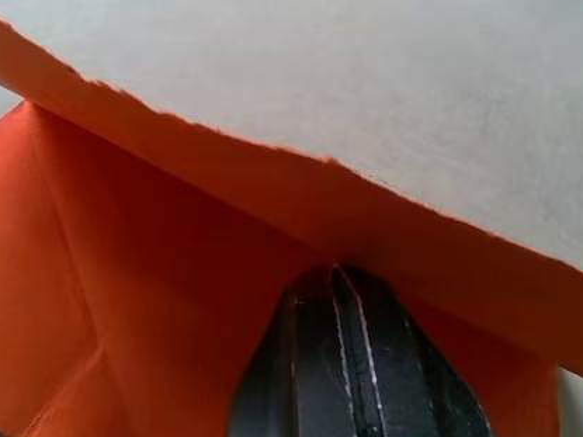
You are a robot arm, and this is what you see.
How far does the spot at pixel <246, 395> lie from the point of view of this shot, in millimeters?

Depth: 66 millimeters.

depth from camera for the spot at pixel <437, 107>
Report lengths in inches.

Roughly 7.1 inches from the viewpoint.

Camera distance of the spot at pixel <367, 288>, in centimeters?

It's 7.7 centimeters away.

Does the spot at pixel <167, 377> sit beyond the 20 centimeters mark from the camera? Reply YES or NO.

NO

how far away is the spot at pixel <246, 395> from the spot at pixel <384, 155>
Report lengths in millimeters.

I'd say 105 millimeters.

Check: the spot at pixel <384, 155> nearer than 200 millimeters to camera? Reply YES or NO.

YES

